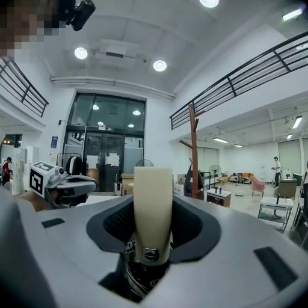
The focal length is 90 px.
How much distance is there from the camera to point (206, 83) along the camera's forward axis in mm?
2282

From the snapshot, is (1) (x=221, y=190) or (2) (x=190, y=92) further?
(2) (x=190, y=92)

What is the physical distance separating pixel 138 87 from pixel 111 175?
3989 mm

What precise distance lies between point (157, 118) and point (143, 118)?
0.676 metres

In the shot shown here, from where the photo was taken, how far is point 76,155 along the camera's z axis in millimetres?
3007

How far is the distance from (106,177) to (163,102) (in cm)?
429.7

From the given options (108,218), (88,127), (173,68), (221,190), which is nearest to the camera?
(108,218)

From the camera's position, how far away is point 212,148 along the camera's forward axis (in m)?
5.329

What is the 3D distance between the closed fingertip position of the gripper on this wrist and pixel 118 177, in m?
3.825

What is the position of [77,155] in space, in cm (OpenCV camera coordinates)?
(-303.5, 7.5, 302.4)

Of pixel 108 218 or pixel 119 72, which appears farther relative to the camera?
pixel 119 72

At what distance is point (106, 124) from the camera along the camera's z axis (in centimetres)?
349.7

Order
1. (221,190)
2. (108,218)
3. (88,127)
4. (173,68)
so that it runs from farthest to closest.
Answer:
(88,127) > (173,68) > (221,190) > (108,218)

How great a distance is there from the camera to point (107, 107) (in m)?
3.524

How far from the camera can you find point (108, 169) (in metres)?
3.480

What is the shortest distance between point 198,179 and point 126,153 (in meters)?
3.555

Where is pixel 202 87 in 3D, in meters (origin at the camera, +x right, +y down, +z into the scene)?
(1.668, -2.306, 2.473)

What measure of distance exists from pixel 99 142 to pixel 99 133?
0.354 meters

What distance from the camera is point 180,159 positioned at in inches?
167.31

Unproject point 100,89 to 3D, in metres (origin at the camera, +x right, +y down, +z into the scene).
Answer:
(-2.309, -2.755, 3.103)

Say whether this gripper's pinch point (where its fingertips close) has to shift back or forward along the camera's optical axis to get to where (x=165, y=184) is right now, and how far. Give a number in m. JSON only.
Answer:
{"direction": "back", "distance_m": 0.028}

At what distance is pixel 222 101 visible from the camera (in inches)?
74.65

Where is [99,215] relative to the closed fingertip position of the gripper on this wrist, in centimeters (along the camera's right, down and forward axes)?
(-3.1, -0.8, -5.7)

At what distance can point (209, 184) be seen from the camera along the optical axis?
4.396 m

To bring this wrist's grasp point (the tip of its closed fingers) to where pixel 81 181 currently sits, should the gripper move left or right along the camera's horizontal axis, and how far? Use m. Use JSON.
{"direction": "left", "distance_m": 0.196}

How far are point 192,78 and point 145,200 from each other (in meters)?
4.415

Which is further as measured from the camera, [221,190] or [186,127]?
[186,127]
